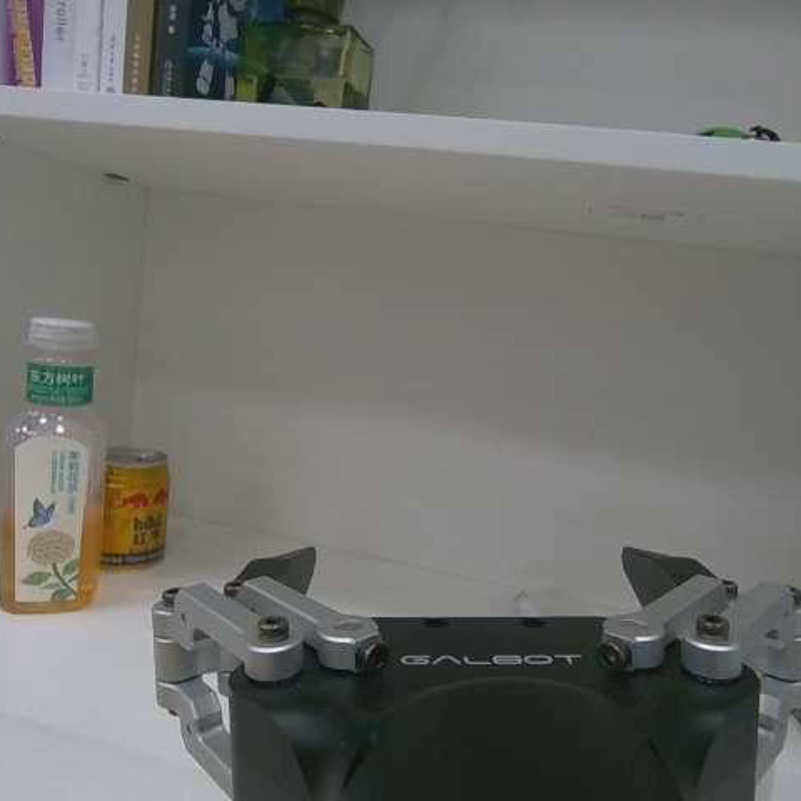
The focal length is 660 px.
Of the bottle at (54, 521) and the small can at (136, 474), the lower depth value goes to the bottle.
